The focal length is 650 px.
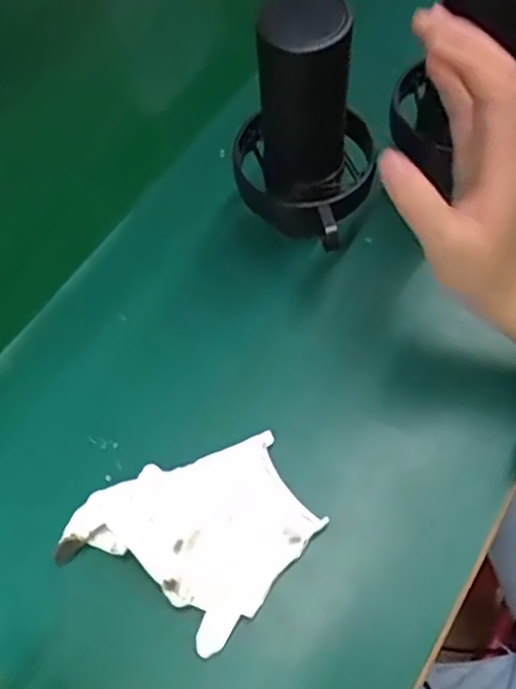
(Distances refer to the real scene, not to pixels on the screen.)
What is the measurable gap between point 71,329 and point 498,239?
0.973ft

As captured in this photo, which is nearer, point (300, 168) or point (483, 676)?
point (300, 168)

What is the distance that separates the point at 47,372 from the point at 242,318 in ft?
0.495

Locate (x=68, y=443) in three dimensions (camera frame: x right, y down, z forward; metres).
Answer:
(-0.139, 0.072, 0.479)

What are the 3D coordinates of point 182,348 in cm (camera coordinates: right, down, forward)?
(-5.8, 0.3, 50.7)

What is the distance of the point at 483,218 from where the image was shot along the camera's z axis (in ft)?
1.073

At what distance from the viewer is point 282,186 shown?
454 mm

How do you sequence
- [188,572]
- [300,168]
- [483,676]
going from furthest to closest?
1. [483,676]
2. [300,168]
3. [188,572]

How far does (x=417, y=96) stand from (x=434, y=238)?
0.188m

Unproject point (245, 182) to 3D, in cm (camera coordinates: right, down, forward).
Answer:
(-0.8, -11.0, 44.2)

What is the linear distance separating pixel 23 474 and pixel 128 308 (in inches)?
5.62

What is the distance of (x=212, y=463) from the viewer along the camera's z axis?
0.418m

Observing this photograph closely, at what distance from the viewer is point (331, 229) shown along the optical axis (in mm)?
420

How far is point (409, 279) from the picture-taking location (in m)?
0.496

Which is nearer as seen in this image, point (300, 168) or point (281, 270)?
point (300, 168)

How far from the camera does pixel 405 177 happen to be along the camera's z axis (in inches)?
12.54

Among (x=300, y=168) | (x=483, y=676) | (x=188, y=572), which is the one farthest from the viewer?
(x=483, y=676)

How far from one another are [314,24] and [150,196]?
0.183 metres

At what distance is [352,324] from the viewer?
513mm

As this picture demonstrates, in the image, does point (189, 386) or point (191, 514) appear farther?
point (189, 386)

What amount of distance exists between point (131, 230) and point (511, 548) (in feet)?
1.287

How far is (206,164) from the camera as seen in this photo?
50.2 cm

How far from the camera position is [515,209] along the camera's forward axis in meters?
0.320
